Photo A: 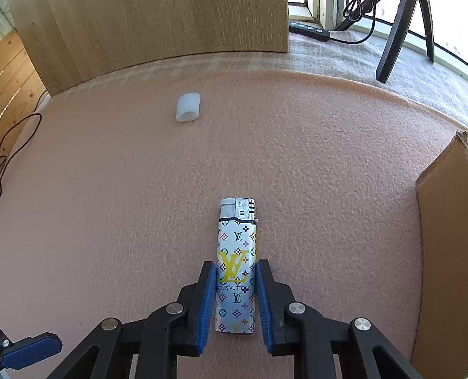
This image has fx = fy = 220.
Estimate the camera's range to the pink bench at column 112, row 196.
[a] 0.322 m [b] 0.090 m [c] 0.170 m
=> [c]
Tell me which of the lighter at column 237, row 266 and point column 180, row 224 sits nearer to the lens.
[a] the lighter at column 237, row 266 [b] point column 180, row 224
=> [a]
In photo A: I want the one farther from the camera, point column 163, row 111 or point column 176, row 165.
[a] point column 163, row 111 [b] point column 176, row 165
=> [a]
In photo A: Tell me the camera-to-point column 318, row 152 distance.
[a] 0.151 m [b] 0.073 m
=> [a]
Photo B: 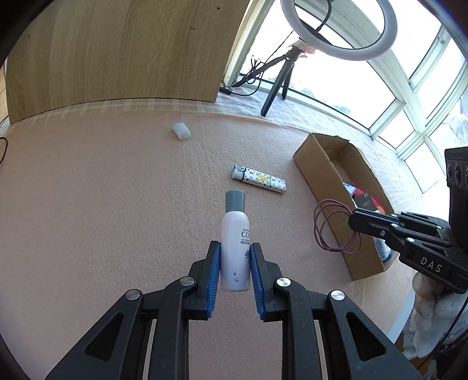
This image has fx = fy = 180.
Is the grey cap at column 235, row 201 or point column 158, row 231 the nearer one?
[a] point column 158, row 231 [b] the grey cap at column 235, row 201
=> [b]
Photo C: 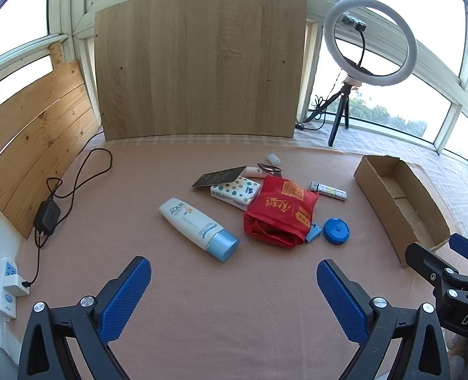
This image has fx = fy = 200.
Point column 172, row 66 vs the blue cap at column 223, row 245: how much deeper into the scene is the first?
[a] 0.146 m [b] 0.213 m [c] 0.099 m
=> [a]
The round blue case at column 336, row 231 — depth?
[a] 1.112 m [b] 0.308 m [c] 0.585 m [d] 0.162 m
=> [b]
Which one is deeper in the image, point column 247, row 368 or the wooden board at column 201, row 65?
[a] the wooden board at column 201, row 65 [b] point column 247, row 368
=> [a]
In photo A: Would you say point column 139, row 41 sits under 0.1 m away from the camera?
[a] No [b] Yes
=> [a]
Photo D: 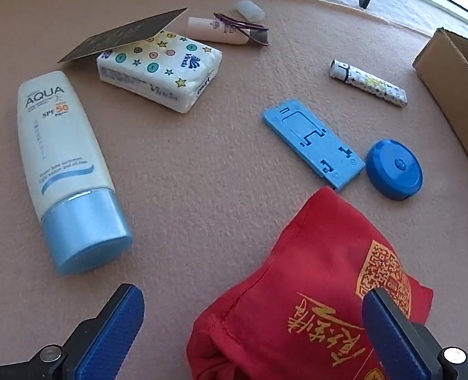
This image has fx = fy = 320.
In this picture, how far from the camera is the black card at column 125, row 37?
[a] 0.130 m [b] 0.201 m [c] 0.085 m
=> [b]
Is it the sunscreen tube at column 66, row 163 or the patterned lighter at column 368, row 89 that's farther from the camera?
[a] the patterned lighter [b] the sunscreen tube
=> [a]
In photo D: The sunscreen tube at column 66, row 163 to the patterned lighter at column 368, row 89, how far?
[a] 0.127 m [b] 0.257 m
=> [b]
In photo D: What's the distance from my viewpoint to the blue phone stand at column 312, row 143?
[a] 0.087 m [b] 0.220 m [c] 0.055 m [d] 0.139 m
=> [b]
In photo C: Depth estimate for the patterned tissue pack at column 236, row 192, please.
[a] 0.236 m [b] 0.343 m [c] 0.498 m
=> [b]
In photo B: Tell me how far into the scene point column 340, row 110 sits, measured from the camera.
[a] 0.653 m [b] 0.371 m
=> [a]
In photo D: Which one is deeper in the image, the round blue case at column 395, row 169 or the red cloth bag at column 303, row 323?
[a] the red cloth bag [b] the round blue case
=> [b]
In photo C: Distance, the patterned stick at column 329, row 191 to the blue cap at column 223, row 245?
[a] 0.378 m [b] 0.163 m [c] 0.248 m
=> [c]
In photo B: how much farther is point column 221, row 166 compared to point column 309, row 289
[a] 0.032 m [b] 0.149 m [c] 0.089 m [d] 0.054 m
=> [d]
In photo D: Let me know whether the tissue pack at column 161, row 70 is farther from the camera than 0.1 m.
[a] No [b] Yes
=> [b]
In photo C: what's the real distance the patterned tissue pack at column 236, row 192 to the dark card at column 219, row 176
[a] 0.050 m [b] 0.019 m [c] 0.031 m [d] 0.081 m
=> [a]
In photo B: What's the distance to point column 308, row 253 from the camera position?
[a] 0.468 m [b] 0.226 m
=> [b]
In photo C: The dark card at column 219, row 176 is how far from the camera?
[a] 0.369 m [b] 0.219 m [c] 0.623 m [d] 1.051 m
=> [a]
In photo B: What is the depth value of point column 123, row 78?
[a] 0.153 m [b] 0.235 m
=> [b]
